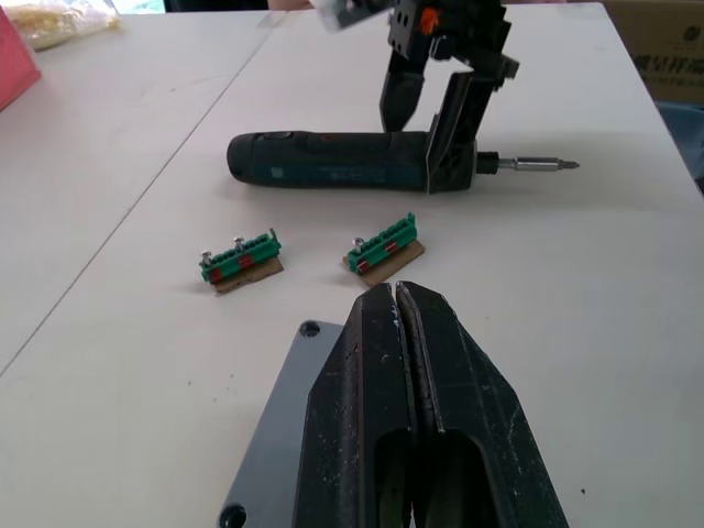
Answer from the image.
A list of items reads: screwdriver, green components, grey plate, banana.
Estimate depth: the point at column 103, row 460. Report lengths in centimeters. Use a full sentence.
Looking through the camera, the point at column 103, row 460 is about 19.9 cm away.
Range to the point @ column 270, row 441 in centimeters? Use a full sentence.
In this image, the depth of the point @ column 270, row 441 is roughly 14.1 cm.
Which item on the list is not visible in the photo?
Banana
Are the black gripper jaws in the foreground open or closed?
Closed
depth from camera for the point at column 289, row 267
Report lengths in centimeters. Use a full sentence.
The point at column 289, row 267 is at a depth of 27.1 cm.
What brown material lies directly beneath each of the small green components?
Cardboard
